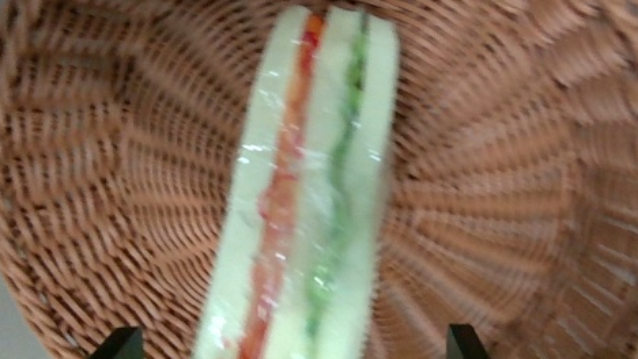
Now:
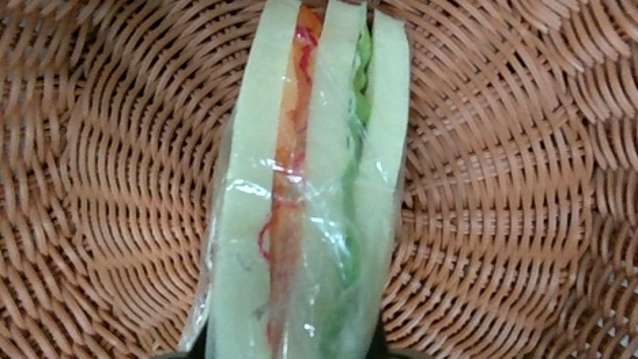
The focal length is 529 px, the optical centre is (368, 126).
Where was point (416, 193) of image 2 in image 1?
[421, 165]
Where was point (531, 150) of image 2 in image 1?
[516, 116]
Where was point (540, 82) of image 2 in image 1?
[517, 56]
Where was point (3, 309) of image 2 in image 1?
[87, 304]
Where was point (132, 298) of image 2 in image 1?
[191, 286]
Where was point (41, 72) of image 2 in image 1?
[93, 102]
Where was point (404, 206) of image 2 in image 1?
[411, 177]
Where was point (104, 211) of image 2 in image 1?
[158, 213]
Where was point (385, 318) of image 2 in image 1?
[410, 277]
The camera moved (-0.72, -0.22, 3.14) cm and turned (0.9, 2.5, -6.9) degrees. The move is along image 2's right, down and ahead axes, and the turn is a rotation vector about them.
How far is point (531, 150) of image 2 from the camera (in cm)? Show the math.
Match in image 1: (516, 116)
Lens distortion: small
Corrected for the turn = (516, 116) rotated by (-0.9, -2.5, 6.9) degrees = (491, 141)
Shift in x = 491 - 531 = -40 px
Pixels from centre = 491 - 368 = 123 px
Depth = (focal length * move right - pixels from centre * move ahead) / shift = (529 * (-0.72) - 123 * 3.14) / (-40) = (-380.88 - 386.22) / (-40) = -767.1 / (-40) = 19.2 cm
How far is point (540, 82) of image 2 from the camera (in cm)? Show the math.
Match in image 1: (517, 56)
Lens distortion: small
Corrected for the turn = (517, 56) rotated by (-0.9, -2.5, 6.9) degrees = (499, 82)
Shift in x = 499 - 540 = -41 px
Pixels from centre = 499 - 368 = 131 px
Depth = (focal length * move right - pixels from centre * move ahead) / shift = (529 * (-0.72) - 131 * 3.14) / (-41) = (-380.88 - 411.34) / (-41) = -792.22 / (-41) = 19.3 cm
